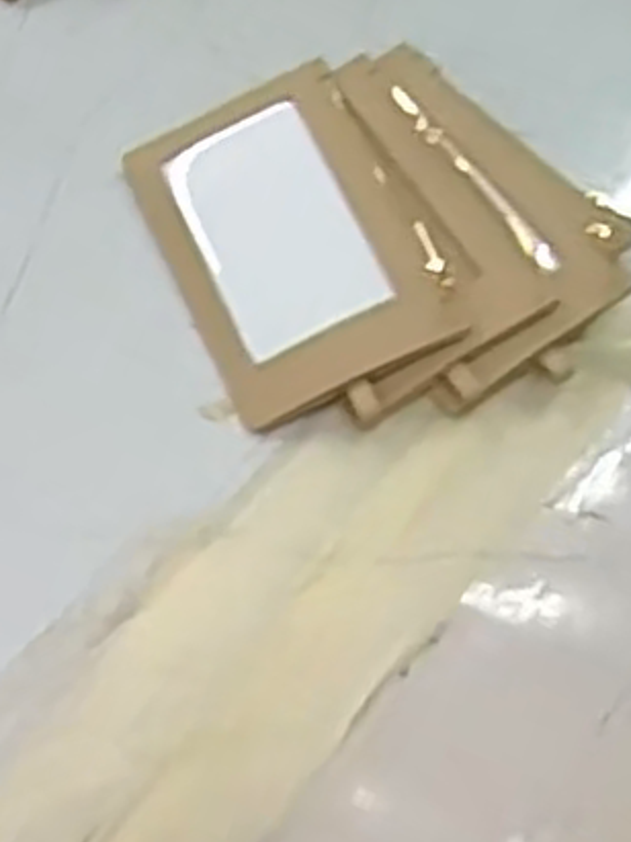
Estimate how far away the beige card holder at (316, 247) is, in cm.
43.7
